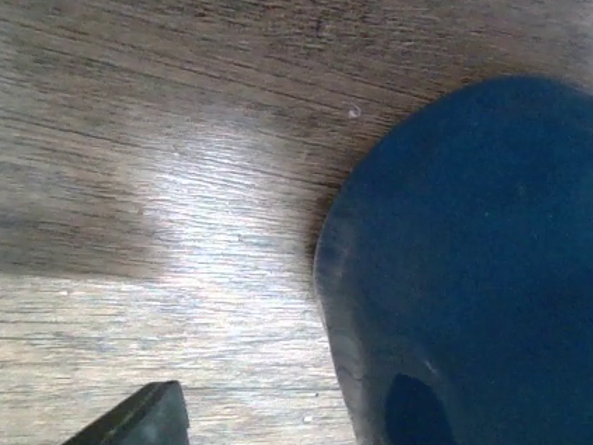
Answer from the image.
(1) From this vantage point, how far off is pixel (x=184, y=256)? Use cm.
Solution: 12 centimetres
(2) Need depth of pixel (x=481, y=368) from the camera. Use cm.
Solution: 6 centimetres
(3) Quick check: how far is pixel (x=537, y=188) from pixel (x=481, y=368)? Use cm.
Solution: 3 centimetres
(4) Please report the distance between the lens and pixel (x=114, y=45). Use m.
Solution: 0.09 metres
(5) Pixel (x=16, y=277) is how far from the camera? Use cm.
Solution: 11 centimetres
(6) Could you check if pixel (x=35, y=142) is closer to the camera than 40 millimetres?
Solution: No
